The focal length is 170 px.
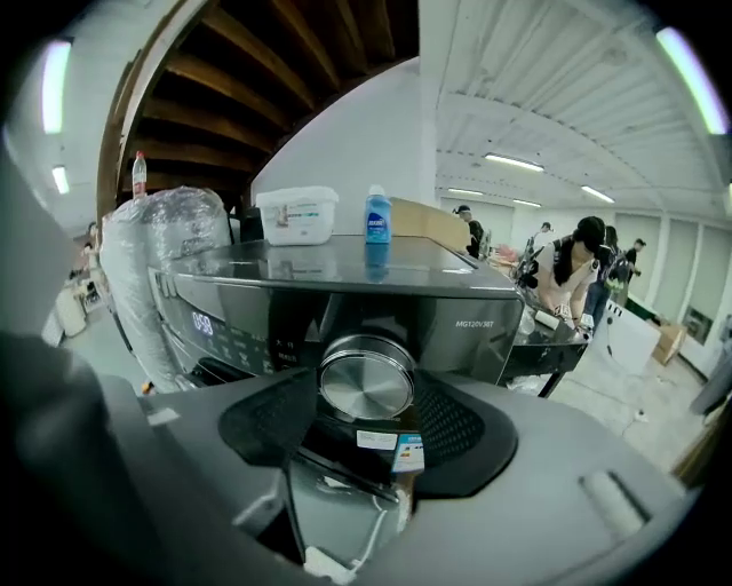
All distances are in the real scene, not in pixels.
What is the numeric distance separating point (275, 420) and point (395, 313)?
0.082m

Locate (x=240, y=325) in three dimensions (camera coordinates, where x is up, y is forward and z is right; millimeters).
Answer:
(-32, 124, -107)

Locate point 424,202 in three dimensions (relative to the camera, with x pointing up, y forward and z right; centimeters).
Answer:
(79.1, 144.8, 52.9)

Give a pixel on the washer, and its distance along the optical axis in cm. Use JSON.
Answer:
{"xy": [491, 342], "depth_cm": 9.6}

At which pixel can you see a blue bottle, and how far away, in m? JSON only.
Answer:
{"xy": [379, 215], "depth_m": 0.316}

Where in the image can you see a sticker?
(408, 456)

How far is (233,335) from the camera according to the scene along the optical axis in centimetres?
13.0

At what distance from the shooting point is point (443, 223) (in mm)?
828

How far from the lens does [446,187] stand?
4628 mm

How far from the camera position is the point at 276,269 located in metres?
0.107

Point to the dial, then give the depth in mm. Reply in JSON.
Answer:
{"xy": [367, 374], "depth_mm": 95}

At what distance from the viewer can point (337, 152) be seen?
1262 mm

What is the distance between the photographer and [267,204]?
29.2 cm

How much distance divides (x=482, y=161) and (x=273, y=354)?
15.470 feet

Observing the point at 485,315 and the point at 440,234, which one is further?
the point at 440,234

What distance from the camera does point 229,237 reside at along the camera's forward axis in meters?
0.692

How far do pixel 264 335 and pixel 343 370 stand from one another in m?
0.072

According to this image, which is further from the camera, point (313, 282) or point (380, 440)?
point (380, 440)

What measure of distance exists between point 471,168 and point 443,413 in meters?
5.083

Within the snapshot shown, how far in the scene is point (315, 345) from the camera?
4.49 inches

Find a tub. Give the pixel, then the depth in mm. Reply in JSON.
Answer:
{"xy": [295, 215], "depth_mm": 297}

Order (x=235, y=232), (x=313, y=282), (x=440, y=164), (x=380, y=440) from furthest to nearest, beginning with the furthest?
(x=440, y=164), (x=235, y=232), (x=380, y=440), (x=313, y=282)
